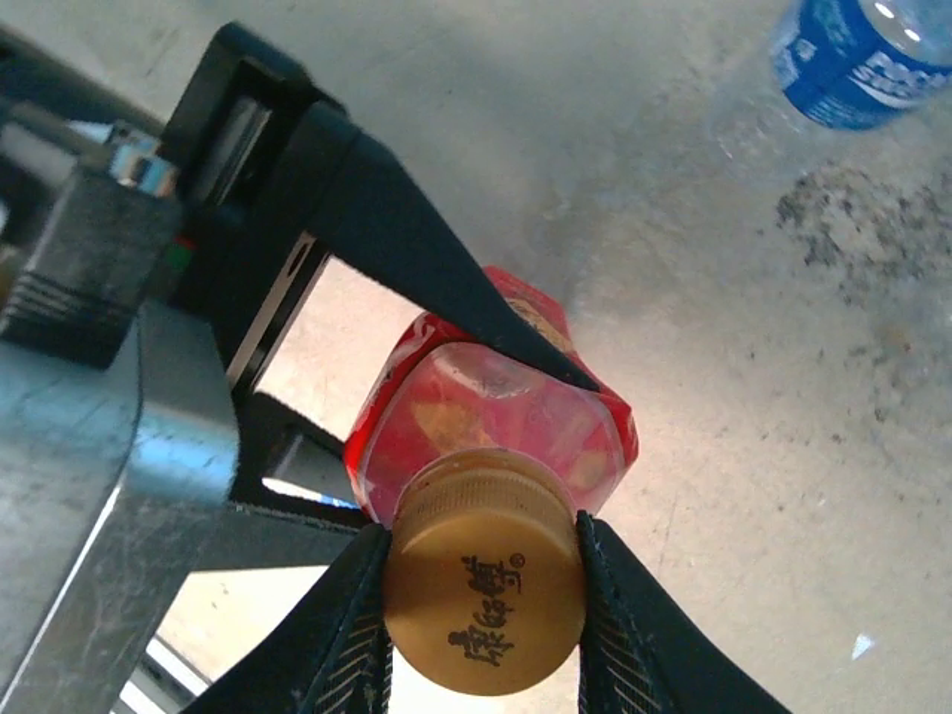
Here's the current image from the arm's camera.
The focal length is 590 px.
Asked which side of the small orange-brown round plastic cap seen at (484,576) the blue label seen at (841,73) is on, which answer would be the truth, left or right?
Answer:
Right.
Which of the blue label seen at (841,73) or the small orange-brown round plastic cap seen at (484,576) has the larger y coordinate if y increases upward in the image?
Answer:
The blue label.
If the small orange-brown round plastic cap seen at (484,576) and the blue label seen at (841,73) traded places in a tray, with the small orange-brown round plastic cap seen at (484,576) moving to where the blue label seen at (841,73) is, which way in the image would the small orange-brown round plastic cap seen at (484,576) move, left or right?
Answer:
Right.
